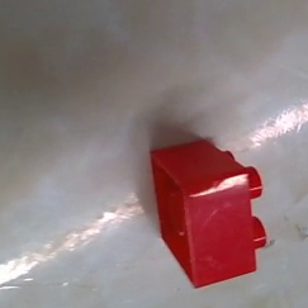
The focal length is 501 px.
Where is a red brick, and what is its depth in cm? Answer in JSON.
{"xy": [207, 213], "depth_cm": 13.4}
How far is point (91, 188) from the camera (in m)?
0.157
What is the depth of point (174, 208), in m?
0.142
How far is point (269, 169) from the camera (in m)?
0.172
